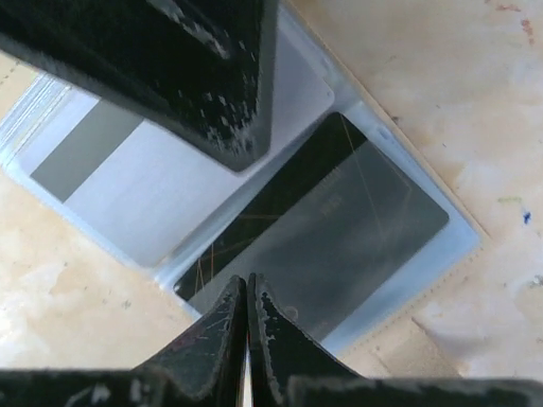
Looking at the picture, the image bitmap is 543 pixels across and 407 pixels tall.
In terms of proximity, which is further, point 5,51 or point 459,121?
point 459,121

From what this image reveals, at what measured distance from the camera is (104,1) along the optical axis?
84 mm

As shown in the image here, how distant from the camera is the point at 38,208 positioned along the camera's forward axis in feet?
0.538

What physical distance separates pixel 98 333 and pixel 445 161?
0.477 feet

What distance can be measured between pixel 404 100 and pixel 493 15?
0.036 metres

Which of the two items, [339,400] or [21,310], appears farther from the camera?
[21,310]

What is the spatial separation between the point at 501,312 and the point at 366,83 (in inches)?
3.96

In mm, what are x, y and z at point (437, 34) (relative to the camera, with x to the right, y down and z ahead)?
(52, -53, 147)

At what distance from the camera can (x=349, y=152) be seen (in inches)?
5.84

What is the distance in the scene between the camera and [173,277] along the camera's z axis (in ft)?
0.529

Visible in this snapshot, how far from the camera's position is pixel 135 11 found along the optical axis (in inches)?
3.40

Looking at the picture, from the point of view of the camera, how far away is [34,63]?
0.081 metres

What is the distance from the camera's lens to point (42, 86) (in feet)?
0.443

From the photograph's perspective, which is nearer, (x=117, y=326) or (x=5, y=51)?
(x=5, y=51)

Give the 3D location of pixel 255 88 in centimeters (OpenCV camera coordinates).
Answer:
(-0.4, -2.6, 10.4)

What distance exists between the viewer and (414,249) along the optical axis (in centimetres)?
15.5

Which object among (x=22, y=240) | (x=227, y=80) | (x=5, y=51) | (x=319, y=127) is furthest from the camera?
(x=22, y=240)

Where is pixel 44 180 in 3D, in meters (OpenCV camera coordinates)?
(-0.070, -0.007, 0.140)

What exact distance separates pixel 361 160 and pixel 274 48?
6.0 cm

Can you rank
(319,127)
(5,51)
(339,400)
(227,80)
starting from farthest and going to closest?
(319,127), (227,80), (5,51), (339,400)

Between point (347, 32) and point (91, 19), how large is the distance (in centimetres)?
8.7

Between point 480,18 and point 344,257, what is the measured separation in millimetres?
87

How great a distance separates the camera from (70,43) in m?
0.086
